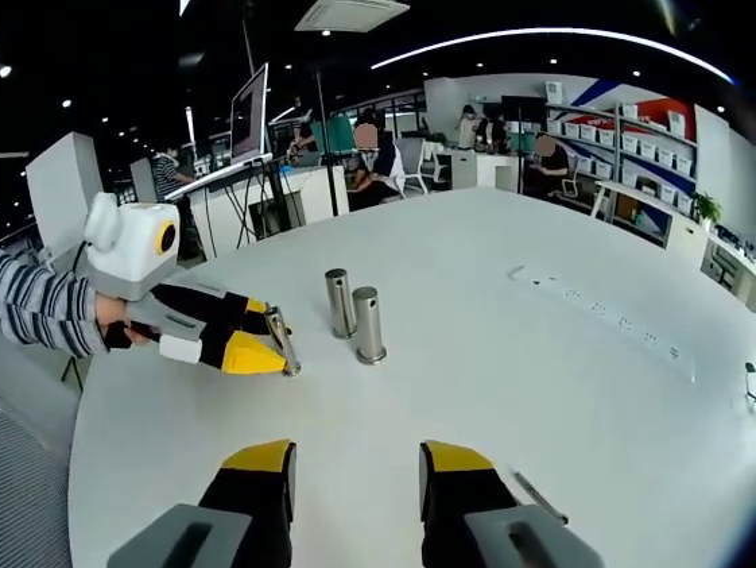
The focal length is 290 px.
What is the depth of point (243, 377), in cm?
24.6
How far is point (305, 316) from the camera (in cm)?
31.6
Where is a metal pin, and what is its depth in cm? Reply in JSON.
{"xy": [344, 325], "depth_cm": 26.7}
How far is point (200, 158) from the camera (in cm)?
363.5
